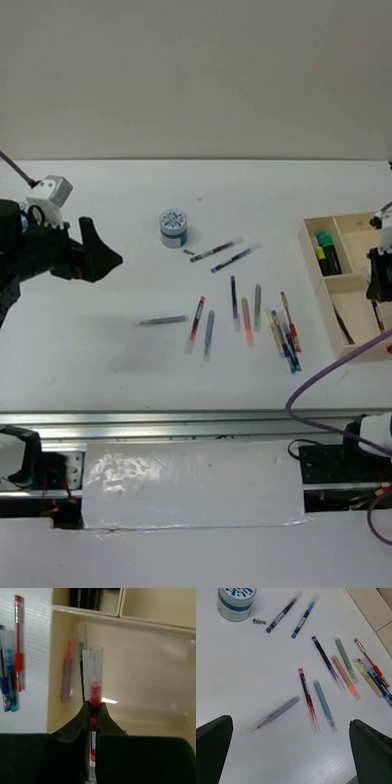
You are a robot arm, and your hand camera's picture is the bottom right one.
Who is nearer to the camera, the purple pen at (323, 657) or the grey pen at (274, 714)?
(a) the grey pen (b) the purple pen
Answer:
a
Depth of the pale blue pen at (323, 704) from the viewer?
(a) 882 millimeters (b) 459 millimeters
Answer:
b
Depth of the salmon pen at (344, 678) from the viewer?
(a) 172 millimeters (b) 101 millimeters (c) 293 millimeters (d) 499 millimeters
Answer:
d
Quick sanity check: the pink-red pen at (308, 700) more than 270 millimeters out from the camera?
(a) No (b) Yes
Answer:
b
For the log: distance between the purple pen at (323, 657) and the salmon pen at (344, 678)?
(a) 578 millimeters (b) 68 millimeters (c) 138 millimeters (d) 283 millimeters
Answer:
b
